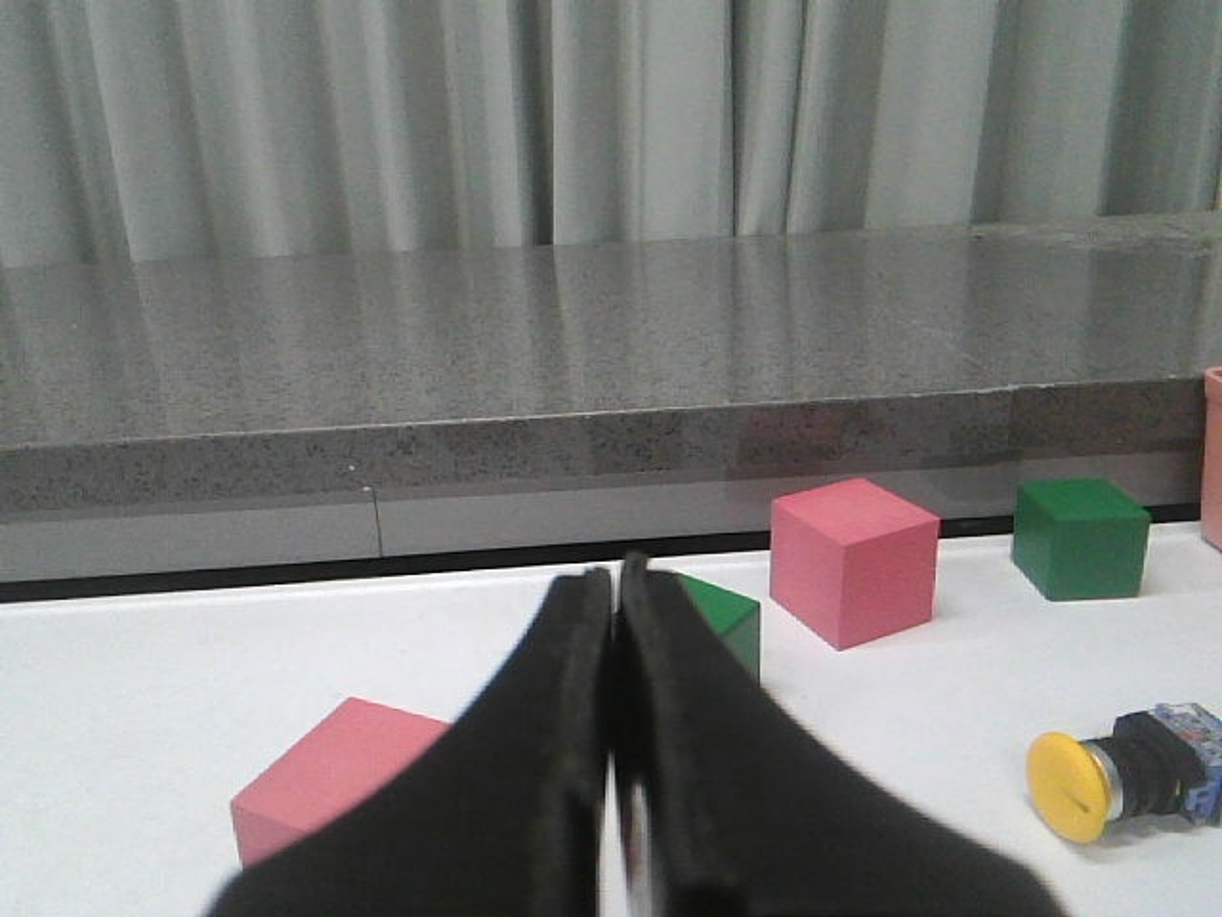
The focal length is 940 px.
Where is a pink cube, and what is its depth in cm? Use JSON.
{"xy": [854, 549], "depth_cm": 45.9}
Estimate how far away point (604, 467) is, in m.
0.549
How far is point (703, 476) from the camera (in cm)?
55.6
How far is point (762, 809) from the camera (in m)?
0.063
